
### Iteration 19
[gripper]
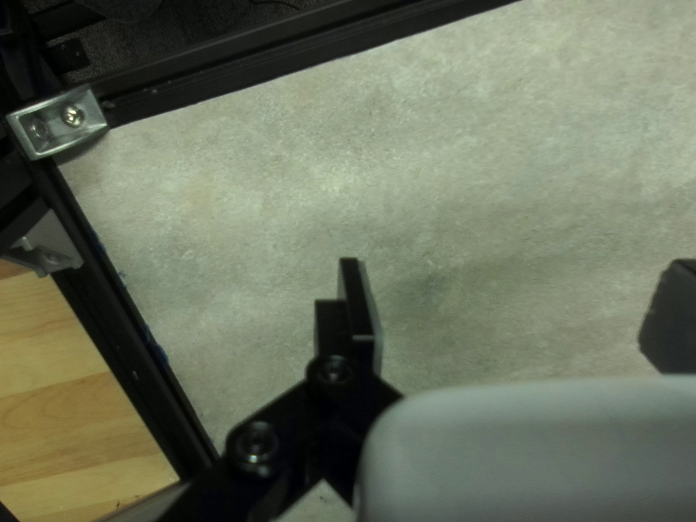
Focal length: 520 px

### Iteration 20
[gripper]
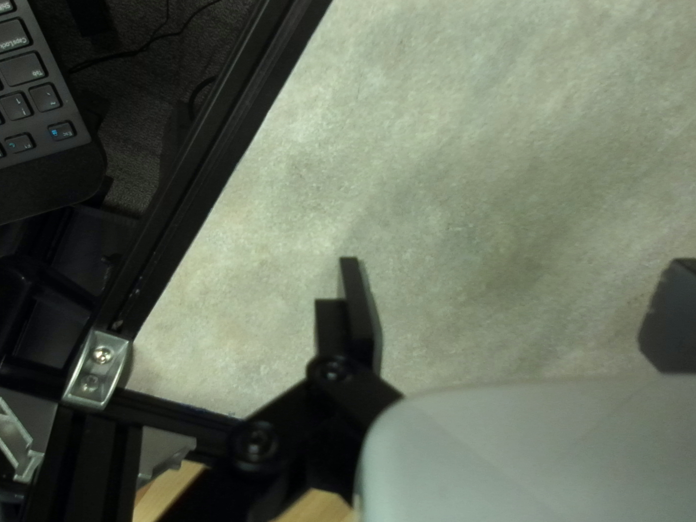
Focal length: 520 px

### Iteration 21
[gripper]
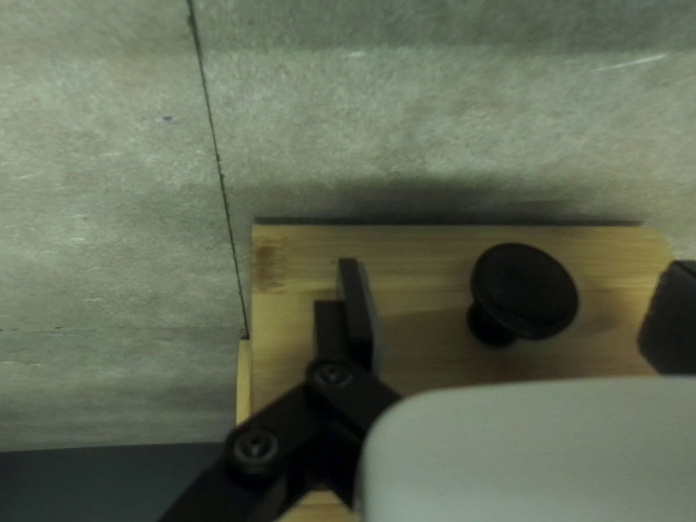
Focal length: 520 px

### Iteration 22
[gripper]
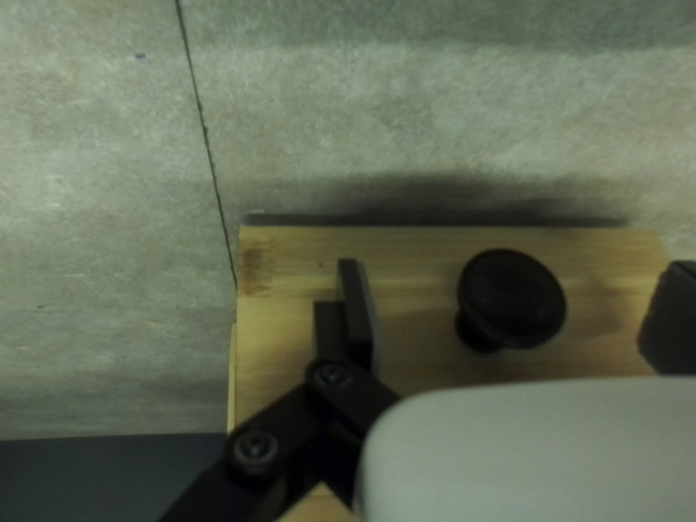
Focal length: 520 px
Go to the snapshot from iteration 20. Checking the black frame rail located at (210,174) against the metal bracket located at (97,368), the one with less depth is the black frame rail.
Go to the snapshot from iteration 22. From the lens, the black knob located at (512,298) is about 16 cm away.
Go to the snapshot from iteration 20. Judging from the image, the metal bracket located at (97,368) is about 3 cm long.
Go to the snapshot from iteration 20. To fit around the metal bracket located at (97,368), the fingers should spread 2 cm.
